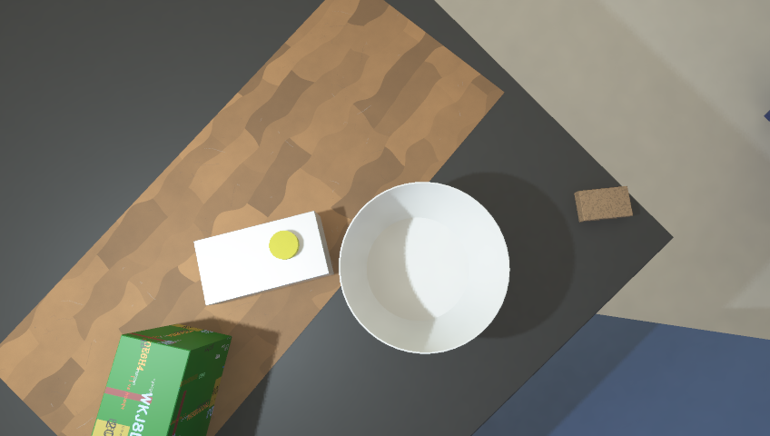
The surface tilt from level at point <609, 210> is 0 deg.
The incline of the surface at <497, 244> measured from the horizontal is 81 deg.
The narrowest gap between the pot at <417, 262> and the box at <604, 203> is 14.2 cm.
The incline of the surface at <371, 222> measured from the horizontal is 73 deg.
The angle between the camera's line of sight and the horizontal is 81 deg.
